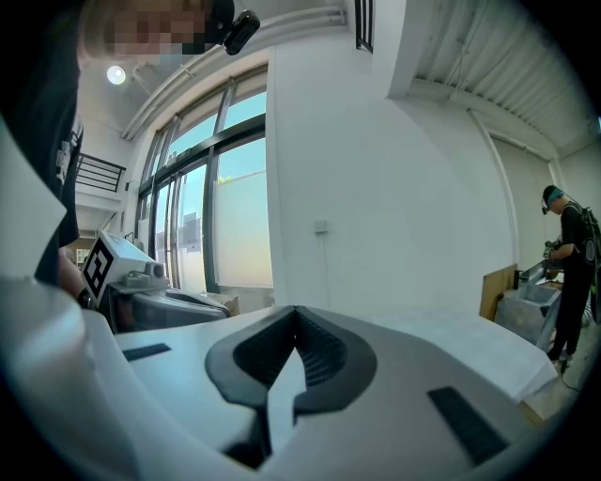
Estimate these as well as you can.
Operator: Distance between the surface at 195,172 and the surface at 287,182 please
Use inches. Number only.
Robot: 68.3
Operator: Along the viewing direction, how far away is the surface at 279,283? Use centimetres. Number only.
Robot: 95.9
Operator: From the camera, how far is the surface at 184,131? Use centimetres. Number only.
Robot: 192.3
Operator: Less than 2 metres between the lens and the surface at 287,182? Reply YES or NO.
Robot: YES
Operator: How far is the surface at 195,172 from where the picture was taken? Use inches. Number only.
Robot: 68.3
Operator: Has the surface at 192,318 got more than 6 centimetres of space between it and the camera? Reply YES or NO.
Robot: YES
